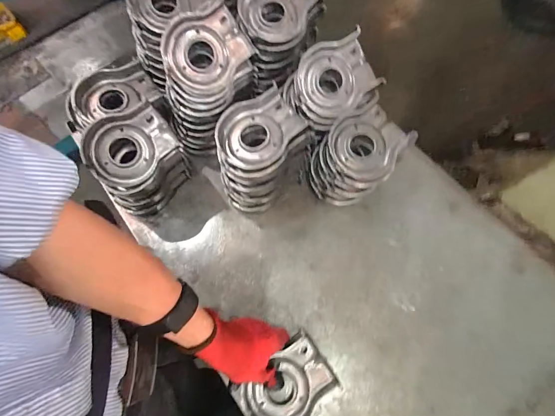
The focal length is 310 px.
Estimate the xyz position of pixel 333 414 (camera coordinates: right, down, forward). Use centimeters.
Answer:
(7.7, 28.7, 42.5)

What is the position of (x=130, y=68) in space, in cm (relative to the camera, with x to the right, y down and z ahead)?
(-23.7, -22.5, 49.2)

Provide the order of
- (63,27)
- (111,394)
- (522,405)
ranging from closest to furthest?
1. (111,394)
2. (522,405)
3. (63,27)

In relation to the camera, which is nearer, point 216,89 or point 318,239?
point 216,89

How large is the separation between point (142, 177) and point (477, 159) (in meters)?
1.13

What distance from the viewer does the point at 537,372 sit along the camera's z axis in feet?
1.39

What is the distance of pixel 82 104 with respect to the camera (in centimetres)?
47.2

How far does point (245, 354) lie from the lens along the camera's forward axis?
0.36 m

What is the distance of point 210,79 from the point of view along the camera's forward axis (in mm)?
460

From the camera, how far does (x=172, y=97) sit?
0.47m

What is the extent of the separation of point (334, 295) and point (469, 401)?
8.82 inches

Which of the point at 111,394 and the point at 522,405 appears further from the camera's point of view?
the point at 522,405

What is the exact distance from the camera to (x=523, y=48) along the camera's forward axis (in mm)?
1305

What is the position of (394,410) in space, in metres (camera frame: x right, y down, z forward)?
(0.160, 0.278, 0.420)

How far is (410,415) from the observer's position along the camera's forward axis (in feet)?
1.36

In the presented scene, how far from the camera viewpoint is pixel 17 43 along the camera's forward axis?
1.52m

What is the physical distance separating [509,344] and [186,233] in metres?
0.52

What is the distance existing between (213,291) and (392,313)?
27.8 centimetres

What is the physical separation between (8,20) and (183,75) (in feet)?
5.63

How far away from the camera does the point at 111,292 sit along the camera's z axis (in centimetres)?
26.4

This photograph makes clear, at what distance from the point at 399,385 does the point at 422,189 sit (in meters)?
0.32

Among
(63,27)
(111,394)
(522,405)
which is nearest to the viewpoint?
(111,394)

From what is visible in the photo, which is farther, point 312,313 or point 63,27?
point 63,27
